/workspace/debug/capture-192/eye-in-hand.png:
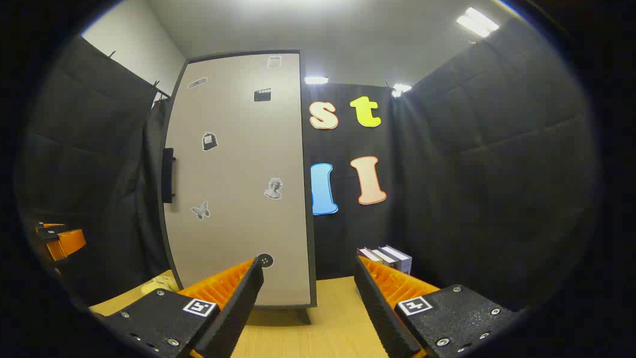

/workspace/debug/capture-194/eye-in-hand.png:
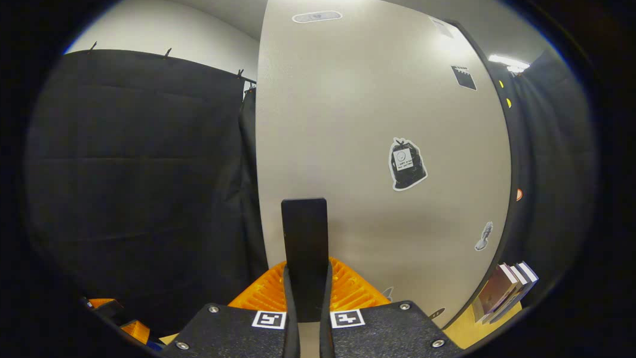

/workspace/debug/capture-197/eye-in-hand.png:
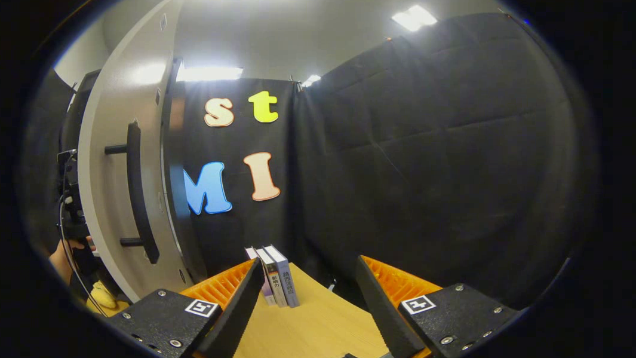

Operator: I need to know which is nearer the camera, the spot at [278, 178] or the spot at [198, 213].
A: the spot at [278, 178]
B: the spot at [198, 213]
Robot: B: the spot at [198, 213]
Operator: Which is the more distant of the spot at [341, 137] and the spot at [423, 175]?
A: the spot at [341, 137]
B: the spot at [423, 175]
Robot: A: the spot at [341, 137]
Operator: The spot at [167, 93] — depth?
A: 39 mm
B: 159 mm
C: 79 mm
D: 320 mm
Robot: D: 320 mm
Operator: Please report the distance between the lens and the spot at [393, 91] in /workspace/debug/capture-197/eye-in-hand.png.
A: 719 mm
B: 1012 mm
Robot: A: 719 mm
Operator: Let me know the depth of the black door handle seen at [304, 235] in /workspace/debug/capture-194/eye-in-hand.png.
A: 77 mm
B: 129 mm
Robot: B: 129 mm
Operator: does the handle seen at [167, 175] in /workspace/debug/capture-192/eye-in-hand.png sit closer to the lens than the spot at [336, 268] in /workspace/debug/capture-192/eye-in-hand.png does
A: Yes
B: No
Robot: A: Yes
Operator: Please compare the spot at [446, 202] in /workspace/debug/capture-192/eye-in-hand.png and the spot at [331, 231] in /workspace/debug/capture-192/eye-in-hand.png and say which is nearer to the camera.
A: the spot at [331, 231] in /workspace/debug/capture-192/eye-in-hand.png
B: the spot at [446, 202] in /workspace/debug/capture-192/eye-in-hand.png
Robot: B: the spot at [446, 202] in /workspace/debug/capture-192/eye-in-hand.png
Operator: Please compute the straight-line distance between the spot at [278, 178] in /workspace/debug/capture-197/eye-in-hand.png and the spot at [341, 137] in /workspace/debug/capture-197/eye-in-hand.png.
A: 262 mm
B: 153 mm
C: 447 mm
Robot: C: 447 mm
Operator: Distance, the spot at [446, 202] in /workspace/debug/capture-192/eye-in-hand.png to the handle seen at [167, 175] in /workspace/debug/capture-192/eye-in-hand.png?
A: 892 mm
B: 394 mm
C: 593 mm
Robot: A: 892 mm
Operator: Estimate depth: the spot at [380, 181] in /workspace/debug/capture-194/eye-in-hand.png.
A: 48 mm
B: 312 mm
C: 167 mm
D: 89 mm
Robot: C: 167 mm
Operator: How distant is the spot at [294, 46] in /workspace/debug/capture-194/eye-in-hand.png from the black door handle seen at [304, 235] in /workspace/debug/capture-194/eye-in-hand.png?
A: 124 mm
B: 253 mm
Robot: B: 253 mm
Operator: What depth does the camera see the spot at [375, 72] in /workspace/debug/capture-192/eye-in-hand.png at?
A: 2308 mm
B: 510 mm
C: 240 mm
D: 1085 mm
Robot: A: 2308 mm
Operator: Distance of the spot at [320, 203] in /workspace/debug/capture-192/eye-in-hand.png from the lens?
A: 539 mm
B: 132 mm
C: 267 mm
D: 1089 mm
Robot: D: 1089 mm
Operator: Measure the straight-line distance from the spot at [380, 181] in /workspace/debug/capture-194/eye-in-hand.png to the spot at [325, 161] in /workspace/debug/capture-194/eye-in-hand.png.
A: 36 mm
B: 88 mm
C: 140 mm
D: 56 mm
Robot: D: 56 mm
